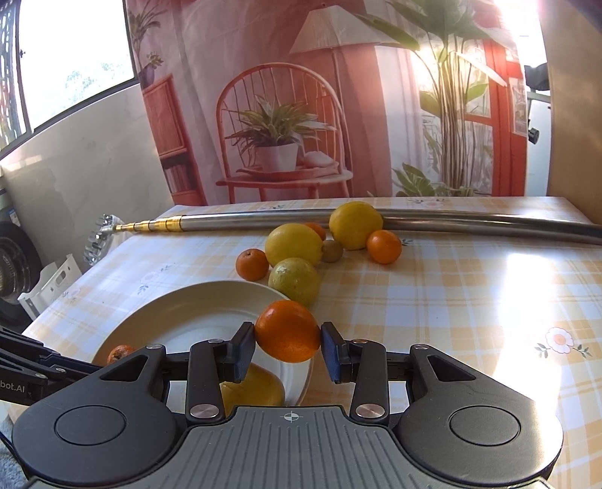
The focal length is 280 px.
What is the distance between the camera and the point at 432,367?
7.2 cm

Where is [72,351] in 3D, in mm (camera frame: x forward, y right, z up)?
(262, -268, -110)

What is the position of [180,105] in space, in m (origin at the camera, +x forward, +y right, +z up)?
(0.827, -0.379, 0.552)

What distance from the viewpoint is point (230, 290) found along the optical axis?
0.896 feet

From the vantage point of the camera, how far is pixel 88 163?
3.430 ft

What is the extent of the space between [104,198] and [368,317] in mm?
1376

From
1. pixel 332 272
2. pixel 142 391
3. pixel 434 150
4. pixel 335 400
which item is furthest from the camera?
pixel 434 150

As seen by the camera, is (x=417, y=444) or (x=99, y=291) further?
(x=99, y=291)

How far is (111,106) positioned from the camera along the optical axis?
0.989 metres

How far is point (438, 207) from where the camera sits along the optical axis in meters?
0.398

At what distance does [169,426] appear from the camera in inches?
1.94

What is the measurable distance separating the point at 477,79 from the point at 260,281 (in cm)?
68.8

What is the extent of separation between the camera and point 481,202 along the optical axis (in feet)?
1.291

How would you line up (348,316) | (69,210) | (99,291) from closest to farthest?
1. (348,316)
2. (99,291)
3. (69,210)

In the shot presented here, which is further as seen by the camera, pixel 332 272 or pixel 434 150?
pixel 434 150

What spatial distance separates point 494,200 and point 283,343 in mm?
480

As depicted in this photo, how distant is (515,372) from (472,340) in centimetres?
4.8

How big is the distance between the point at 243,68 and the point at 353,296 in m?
0.759

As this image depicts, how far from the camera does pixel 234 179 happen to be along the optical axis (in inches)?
36.32

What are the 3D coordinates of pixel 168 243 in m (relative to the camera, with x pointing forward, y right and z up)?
(0.467, -0.211, 0.035)

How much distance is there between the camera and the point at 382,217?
347 mm

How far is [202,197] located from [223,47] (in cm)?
56.1

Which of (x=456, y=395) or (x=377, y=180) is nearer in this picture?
(x=456, y=395)
